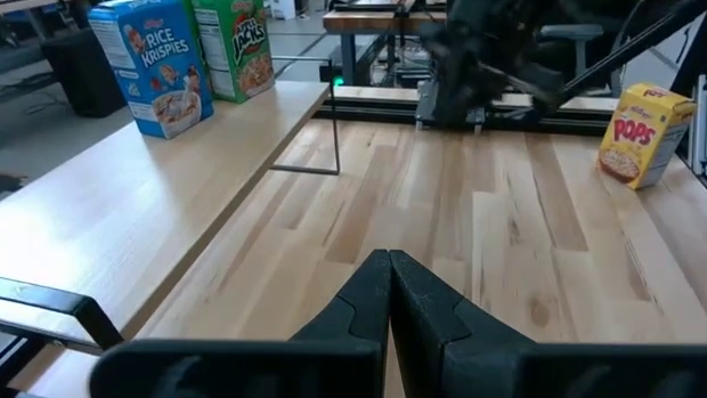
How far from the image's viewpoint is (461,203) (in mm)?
512

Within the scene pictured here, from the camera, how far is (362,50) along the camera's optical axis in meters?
1.982

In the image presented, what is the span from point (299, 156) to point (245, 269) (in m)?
0.261

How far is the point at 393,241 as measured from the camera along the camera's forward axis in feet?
1.503

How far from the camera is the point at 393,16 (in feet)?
5.194

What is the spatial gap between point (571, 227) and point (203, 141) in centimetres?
44.6

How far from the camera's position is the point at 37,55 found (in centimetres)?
296.1

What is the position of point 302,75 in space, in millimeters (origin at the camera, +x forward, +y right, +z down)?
(3586, -490, -1188)

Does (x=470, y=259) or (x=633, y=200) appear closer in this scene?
(x=470, y=259)

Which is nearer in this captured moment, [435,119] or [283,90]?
[283,90]

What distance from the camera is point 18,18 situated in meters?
3.276

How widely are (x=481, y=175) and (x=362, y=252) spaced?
0.243 m

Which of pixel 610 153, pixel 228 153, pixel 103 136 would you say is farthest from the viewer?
pixel 103 136

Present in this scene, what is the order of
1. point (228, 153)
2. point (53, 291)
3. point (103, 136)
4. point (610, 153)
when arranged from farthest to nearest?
point (103, 136), point (610, 153), point (228, 153), point (53, 291)

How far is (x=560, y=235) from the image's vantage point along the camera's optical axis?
450 mm

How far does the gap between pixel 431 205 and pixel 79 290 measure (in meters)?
0.401

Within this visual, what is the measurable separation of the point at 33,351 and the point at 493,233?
505 millimetres

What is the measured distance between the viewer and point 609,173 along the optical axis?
54.2 cm

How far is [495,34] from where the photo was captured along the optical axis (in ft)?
1.211

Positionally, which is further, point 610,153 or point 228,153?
point 610,153

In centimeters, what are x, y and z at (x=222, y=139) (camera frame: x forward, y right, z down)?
(38.1, -13.4, -6.1)

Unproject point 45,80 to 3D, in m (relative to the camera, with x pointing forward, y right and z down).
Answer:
(3.013, -2.504, -0.963)

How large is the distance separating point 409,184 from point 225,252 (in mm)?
277
